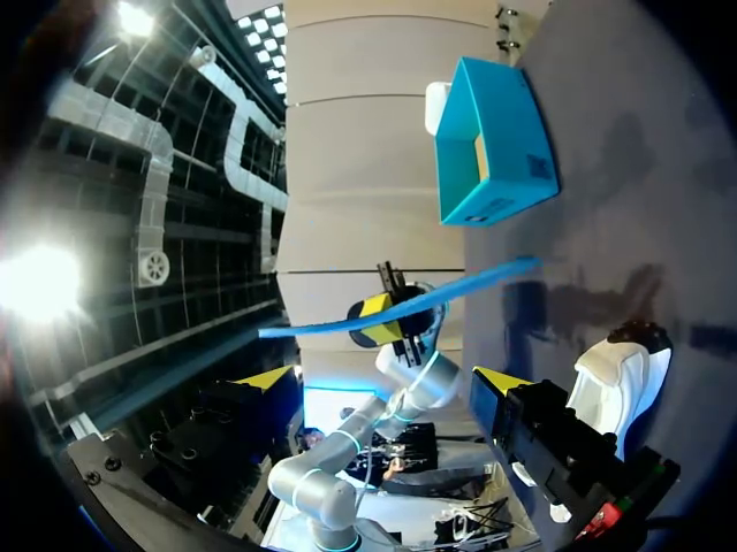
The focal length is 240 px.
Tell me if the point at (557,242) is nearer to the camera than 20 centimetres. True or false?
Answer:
false
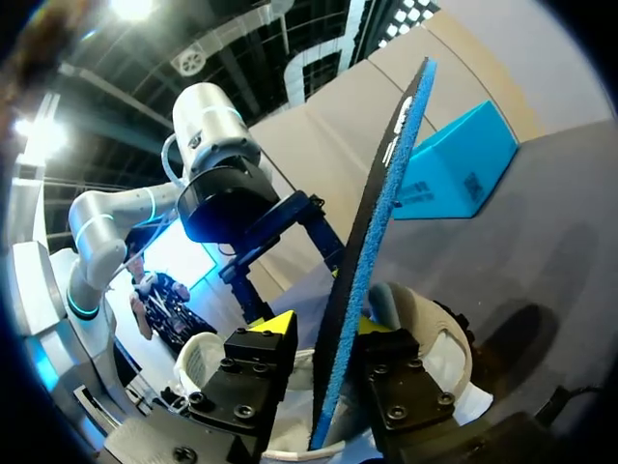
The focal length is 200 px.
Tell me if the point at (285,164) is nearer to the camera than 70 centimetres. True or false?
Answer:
false
